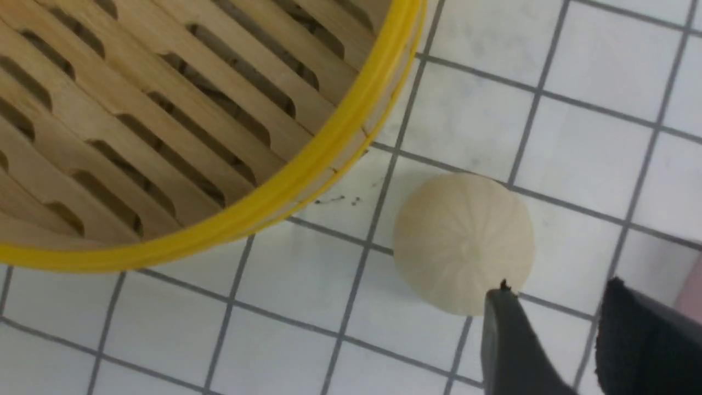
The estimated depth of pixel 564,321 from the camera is 204 millimetres.
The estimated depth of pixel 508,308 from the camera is 100 millimetres.
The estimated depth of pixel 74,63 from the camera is 188 millimetres.
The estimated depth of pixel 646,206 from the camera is 203 millimetres.
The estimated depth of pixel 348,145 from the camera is 154 millimetres.
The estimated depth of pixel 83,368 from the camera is 217 millimetres.
